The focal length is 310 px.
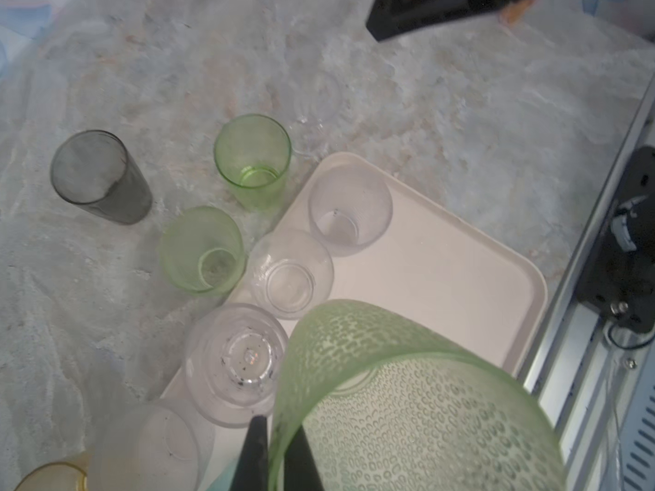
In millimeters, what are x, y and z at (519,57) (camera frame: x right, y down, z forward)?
(243, -227, 453)

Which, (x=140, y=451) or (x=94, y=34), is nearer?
(x=140, y=451)

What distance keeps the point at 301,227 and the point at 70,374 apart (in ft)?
0.937

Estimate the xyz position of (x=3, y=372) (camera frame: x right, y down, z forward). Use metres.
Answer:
(-0.341, 0.125, 0.277)

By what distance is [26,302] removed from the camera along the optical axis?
11.71 inches

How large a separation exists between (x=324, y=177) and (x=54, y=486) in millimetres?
358

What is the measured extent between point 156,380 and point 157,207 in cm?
18.2

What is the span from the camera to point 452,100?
425 millimetres

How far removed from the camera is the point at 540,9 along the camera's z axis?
1.567 ft

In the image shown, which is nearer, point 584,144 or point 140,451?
point 140,451

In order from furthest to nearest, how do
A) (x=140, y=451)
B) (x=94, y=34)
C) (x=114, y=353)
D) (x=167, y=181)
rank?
(x=94, y=34) → (x=167, y=181) → (x=114, y=353) → (x=140, y=451)

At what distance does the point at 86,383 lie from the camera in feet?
0.937

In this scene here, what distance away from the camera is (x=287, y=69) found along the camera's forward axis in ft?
1.360

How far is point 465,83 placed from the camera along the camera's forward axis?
43.4 cm

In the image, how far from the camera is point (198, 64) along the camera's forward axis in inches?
15.85

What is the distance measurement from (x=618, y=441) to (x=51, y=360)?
568 mm

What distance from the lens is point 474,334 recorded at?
346 millimetres

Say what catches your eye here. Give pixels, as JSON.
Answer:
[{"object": "pale green dimpled glass", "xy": [420, 427]}]
